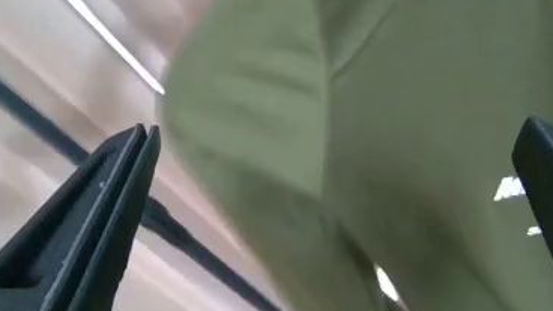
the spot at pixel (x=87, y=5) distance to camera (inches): 25.6
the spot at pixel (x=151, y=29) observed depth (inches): 27.4
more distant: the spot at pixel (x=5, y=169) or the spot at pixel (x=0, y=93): spot at pixel (x=5, y=169)
